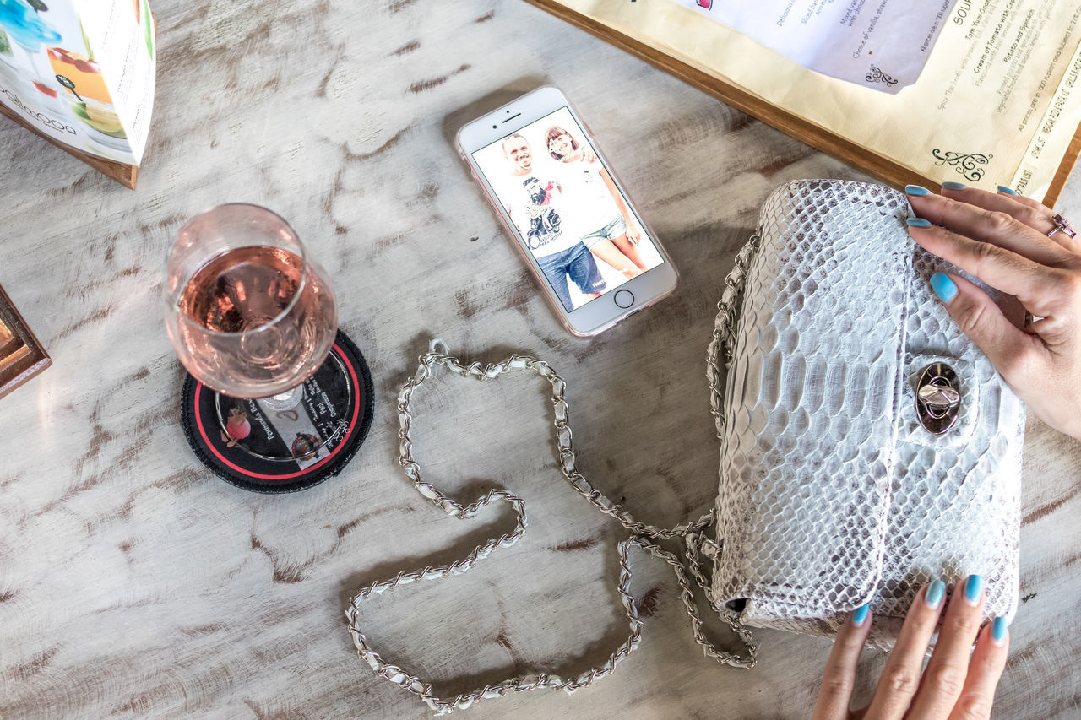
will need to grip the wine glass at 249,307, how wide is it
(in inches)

3.3 inches

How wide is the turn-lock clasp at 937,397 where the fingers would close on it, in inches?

0.8 inches

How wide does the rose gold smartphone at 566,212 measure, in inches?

2.8 inches

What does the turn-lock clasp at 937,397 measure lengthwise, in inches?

1.3 inches

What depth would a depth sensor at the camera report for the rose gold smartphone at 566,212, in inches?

22.6 inches

